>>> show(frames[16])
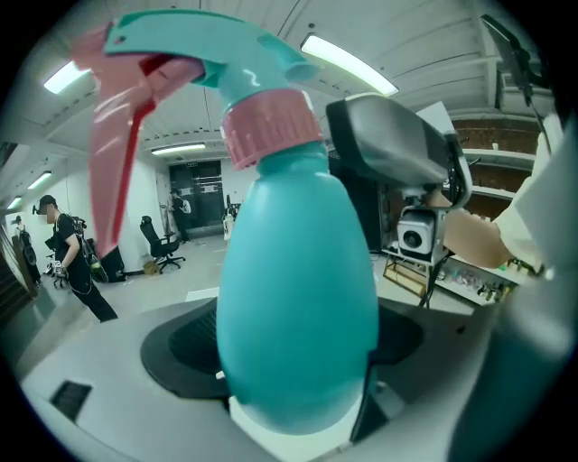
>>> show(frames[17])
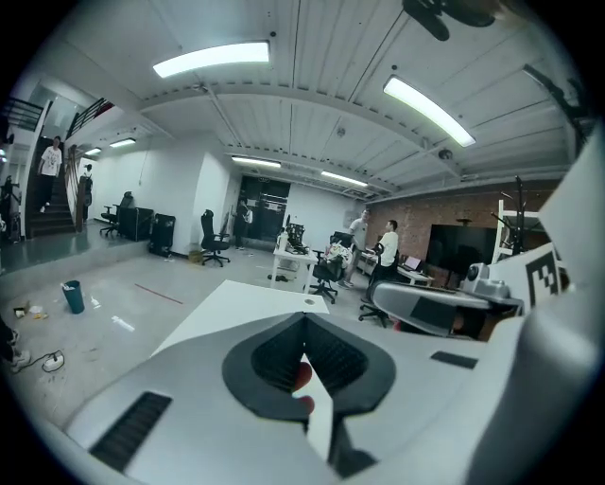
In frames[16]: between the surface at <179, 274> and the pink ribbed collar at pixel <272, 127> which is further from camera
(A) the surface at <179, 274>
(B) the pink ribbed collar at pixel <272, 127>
(A)
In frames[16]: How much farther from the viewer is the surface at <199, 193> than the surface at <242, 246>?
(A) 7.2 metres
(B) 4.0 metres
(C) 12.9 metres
(B)
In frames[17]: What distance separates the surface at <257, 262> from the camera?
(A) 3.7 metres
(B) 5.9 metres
(A)
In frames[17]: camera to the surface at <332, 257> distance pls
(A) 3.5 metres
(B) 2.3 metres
(B)
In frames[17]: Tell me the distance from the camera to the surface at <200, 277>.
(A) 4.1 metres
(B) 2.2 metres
(B)
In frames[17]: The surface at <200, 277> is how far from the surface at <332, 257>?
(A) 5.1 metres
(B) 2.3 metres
(B)
